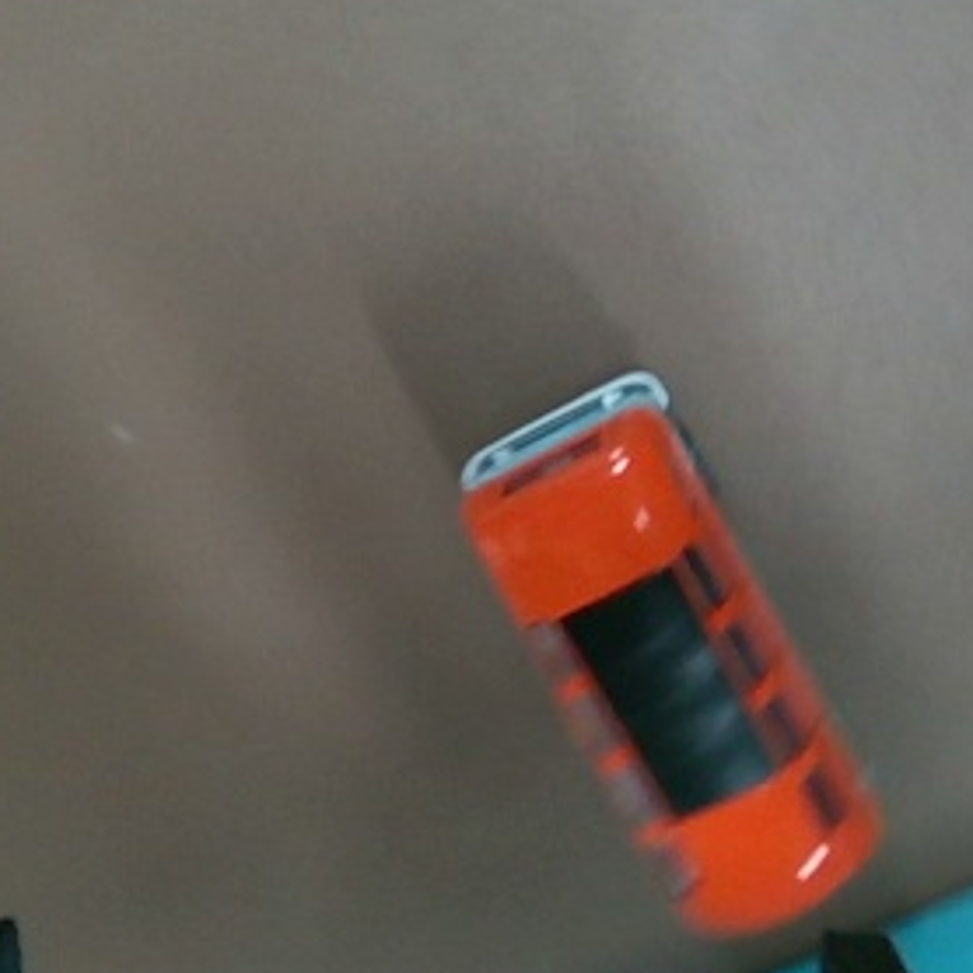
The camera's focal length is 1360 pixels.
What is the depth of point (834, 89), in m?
0.298
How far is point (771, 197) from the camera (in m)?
0.304
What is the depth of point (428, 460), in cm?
32.3
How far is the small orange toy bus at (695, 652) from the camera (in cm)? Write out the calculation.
Real span: about 4.8 cm
Opposite edges: (564, 720), (773, 613)
Apparent span = sqrt((773 - 564)^2 + (720 - 613)^2) = 235 px
Depth = focal length * real span / apparent span = 1360 * 4.8 / 235 = 27.8 cm
